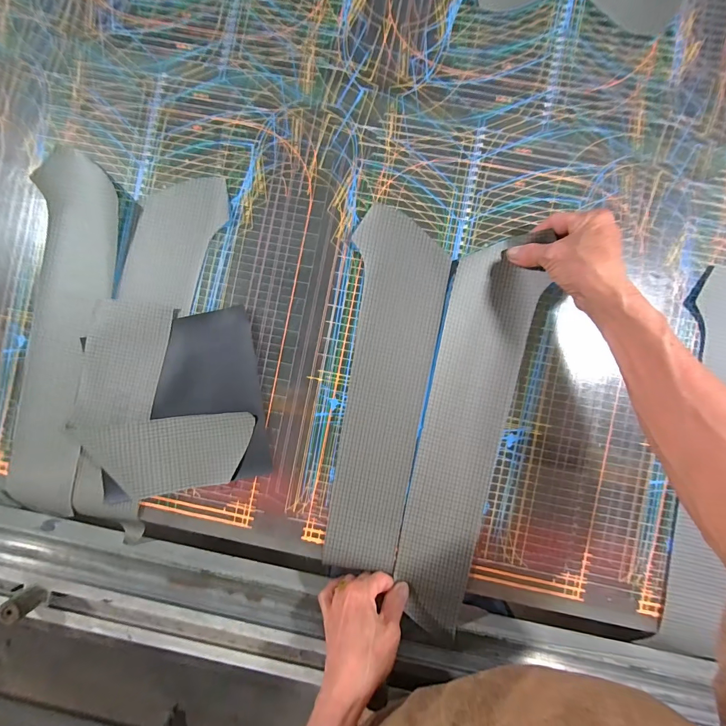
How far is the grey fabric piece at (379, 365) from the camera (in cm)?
40.1
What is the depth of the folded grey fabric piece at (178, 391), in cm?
40.2
